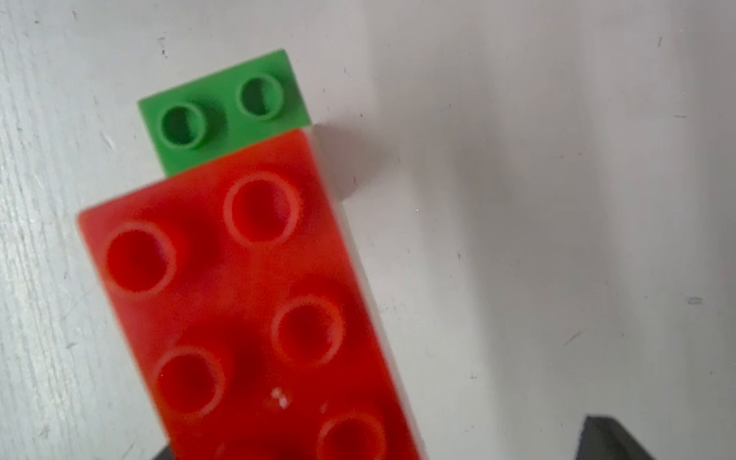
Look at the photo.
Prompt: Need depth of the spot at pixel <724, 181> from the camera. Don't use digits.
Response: twenty-two centimetres

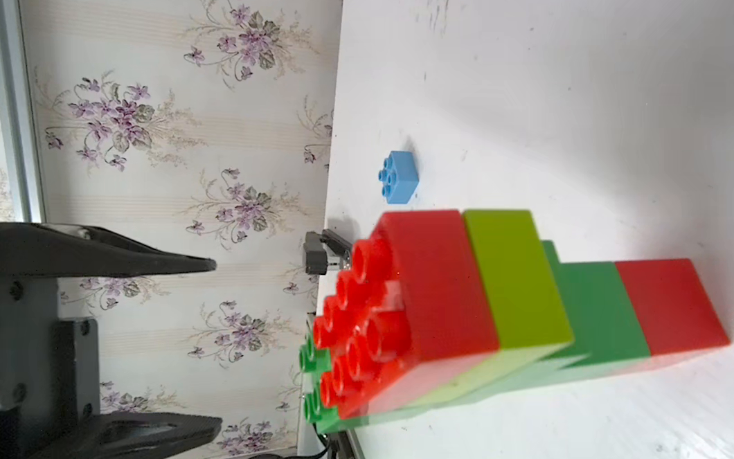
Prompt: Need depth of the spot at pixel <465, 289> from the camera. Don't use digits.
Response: ten centimetres

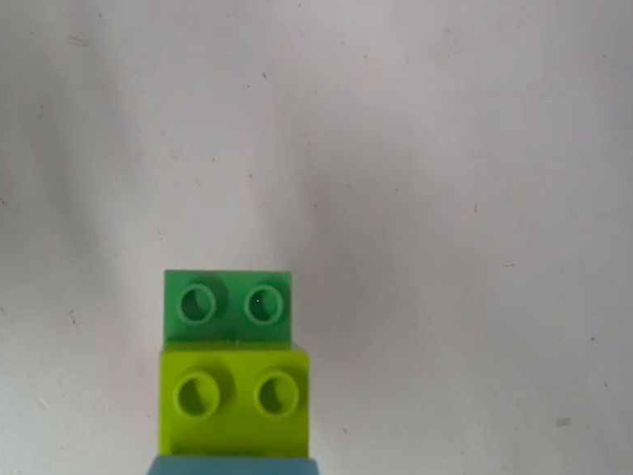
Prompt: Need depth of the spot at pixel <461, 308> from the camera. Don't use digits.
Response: thirty centimetres

